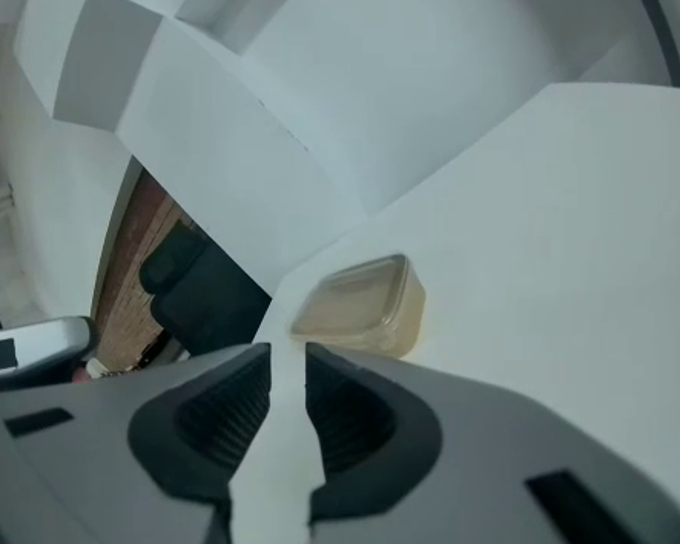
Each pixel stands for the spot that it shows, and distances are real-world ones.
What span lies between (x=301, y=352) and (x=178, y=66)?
0.665 meters

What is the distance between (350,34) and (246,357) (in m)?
0.701

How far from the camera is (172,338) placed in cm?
127.4

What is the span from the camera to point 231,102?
1.251ft

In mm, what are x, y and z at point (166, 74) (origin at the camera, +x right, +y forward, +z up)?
(-399, 329, 470)

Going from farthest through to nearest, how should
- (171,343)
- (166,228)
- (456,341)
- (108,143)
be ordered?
(171,343) → (166,228) → (108,143) → (456,341)

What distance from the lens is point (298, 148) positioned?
17.35 inches

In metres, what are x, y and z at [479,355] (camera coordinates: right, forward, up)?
(0.115, 0.183, -0.070)

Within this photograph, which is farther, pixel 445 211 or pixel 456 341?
pixel 445 211

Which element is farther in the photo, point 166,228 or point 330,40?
point 166,228

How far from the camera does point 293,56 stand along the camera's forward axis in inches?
17.47

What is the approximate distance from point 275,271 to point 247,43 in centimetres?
67.0

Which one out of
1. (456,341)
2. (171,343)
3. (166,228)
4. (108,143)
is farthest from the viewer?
(171,343)

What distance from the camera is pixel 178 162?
47.4 centimetres

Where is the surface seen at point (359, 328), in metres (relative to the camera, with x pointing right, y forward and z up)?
(0.019, 0.224, -0.053)

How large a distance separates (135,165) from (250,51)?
0.585 m

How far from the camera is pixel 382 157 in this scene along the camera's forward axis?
602 mm

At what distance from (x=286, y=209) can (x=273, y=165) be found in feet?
0.368

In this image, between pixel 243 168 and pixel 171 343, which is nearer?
pixel 243 168

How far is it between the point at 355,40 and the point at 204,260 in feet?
2.750

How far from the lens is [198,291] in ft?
2.510

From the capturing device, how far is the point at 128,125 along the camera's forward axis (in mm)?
404

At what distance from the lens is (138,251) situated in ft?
3.141
